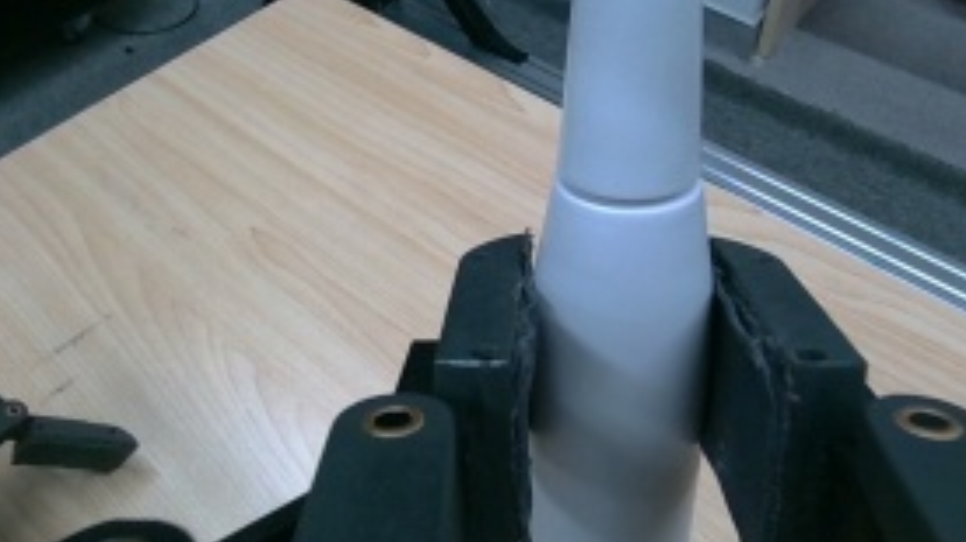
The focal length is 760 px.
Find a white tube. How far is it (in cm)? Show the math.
Location: (624, 250)
Edge pixels: (541, 250), (709, 253)
Span in pixels = sqrt((709 - 541)**2 + (253 - 250)**2) = 168 px
True span ~ 1.9 cm
Depth = focal length * true span / span in pixels = 760 * 1.9 / 168 = 8.6 cm
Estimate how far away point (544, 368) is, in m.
0.092
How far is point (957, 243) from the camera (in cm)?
118.1
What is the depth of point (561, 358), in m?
0.090
